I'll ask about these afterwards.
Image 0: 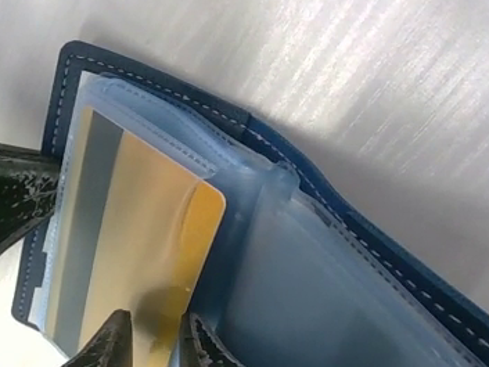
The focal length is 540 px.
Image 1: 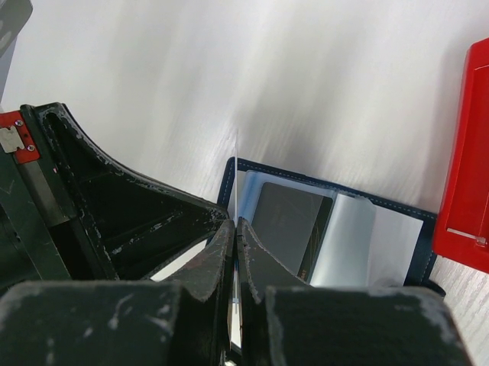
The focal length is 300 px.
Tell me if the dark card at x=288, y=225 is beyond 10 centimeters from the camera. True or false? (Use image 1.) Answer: true
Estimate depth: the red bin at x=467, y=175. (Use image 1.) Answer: 15.9 centimeters, roughly.
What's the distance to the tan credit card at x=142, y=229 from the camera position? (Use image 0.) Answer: Roughly 13.6 centimeters from the viewpoint.
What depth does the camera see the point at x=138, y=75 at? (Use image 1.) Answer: It's roughly 30.9 centimeters from the lens.
